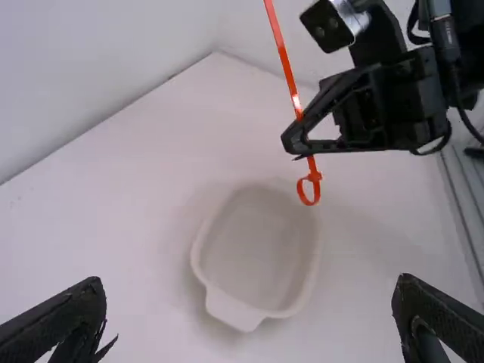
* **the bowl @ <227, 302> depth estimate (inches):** 12
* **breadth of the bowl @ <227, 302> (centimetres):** 15
